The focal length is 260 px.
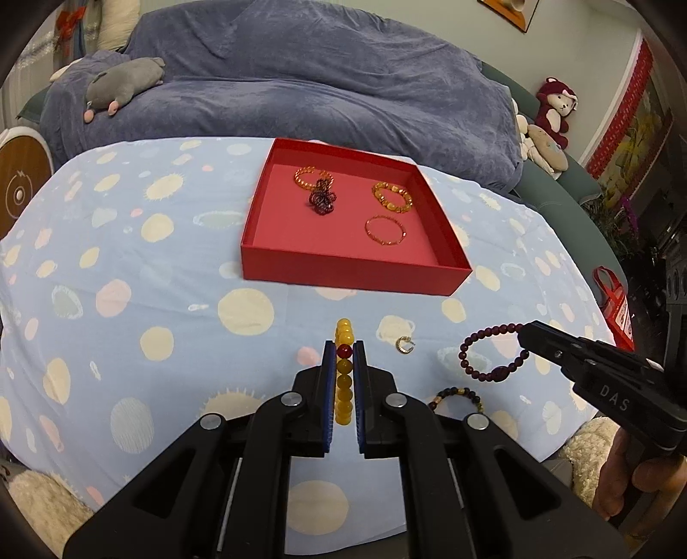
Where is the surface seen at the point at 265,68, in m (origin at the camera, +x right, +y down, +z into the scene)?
(-0.357, -0.961, 0.881)

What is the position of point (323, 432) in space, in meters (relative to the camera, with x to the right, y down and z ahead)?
(-0.006, 0.044, 0.067)

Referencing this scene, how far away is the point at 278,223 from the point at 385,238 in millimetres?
139

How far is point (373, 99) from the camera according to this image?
0.993 m

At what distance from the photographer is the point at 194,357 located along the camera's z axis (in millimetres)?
190

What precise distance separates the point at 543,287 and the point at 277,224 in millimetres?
460

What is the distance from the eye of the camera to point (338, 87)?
0.987 metres

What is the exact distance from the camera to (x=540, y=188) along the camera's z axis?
100.9 cm

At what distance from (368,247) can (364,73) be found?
1.135 m

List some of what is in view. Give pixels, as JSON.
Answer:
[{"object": "tangled dark red bead strand", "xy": [322, 200]}, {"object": "dark maroon bead bracelet", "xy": [494, 355]}, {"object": "small orange bead bracelet", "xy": [310, 175]}, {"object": "yellow bead bracelet", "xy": [344, 379]}, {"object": "amber bead bracelet", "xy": [392, 197]}, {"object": "small gold ring", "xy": [405, 345]}]

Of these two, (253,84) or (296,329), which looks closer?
(296,329)

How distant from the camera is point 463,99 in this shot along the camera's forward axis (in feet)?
3.442

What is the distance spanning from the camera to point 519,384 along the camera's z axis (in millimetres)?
247

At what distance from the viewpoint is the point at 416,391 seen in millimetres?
222

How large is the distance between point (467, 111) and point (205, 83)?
1.274m

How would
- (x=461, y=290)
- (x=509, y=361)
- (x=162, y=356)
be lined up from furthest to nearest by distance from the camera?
(x=461, y=290) > (x=509, y=361) > (x=162, y=356)

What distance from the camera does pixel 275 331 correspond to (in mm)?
227

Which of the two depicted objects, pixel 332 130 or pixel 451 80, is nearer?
pixel 332 130
